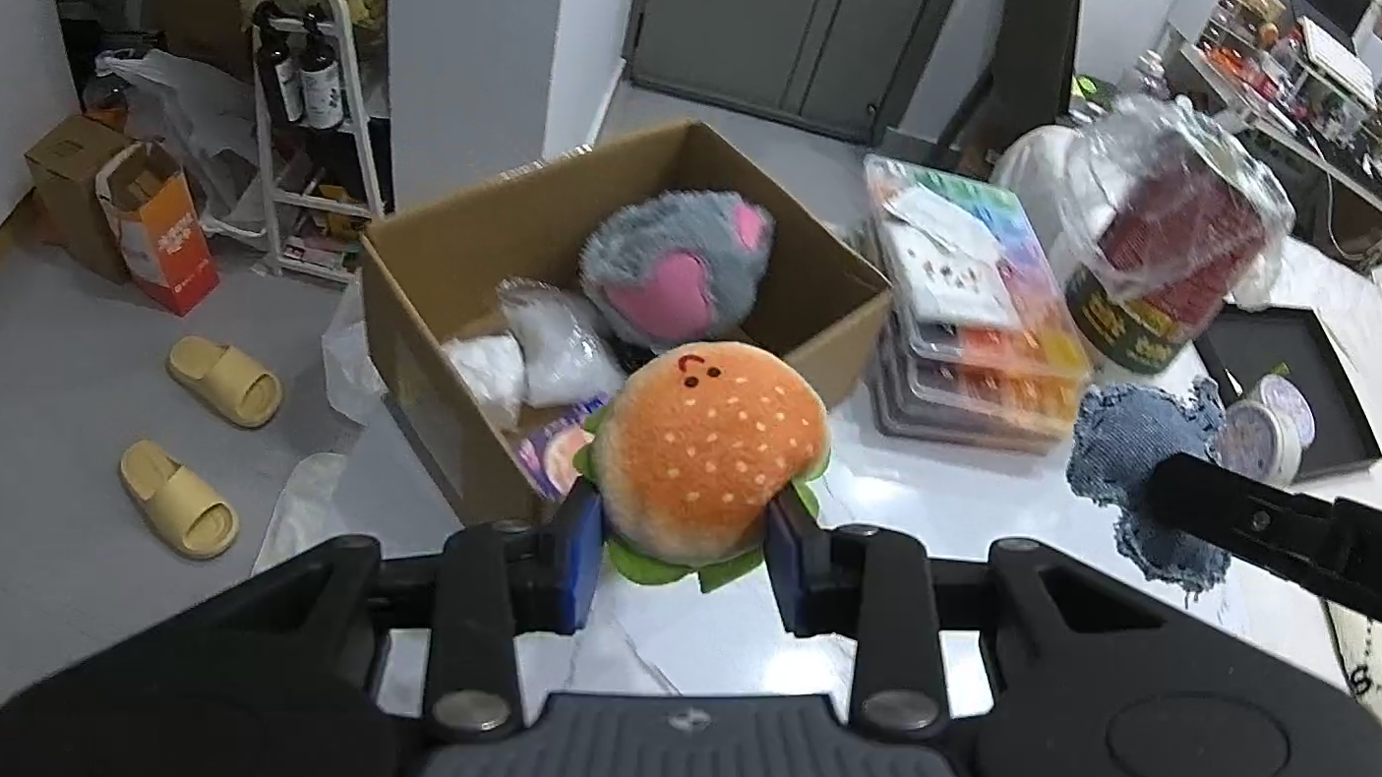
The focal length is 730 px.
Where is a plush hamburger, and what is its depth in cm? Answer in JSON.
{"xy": [713, 427], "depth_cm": 14.2}
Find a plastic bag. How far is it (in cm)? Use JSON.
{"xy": [571, 364], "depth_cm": 33.9}
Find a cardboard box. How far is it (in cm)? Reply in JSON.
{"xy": [145, 196], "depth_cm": 96.7}
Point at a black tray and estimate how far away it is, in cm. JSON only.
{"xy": [1243, 346], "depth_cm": 97.3}
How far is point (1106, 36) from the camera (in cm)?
161.2
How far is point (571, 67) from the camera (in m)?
1.081
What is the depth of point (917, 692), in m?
0.062
